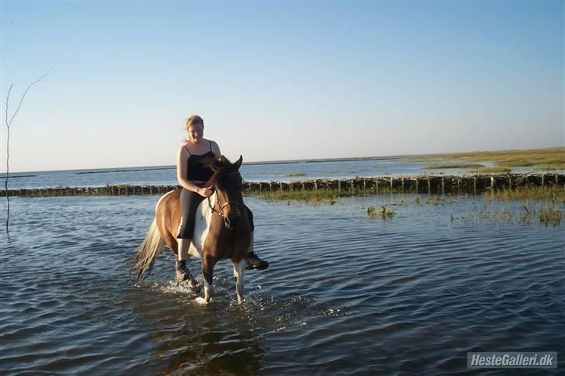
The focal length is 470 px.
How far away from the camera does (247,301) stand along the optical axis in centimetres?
726

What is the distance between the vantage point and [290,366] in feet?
16.2

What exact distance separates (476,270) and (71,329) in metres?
6.68

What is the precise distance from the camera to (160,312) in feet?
22.9

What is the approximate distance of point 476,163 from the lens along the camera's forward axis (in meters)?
73.8

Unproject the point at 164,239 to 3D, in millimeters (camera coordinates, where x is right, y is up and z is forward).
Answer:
(-2139, -926, 8414)

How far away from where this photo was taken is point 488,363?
189 inches

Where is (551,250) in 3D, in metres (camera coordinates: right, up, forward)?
(5.52, -1.29, 9.55)

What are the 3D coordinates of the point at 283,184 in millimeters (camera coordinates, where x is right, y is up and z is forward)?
(87, 289, 34688)

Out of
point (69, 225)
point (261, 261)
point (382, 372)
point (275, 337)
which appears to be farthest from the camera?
point (69, 225)

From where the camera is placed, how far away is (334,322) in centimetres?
611

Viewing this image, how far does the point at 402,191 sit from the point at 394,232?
15.1 metres

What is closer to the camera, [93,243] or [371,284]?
[371,284]

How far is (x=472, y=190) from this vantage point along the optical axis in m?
26.0

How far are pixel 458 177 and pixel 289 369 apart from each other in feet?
81.6

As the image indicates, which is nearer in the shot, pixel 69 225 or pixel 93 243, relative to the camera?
pixel 93 243

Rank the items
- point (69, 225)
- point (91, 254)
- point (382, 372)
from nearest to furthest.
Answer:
point (382, 372)
point (91, 254)
point (69, 225)

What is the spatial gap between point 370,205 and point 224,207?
15998mm

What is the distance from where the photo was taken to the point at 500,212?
16.0m

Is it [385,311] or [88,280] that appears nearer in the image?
[385,311]

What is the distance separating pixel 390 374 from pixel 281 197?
24245 mm

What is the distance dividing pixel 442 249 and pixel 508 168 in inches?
1601

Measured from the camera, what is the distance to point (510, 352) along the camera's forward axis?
196 inches
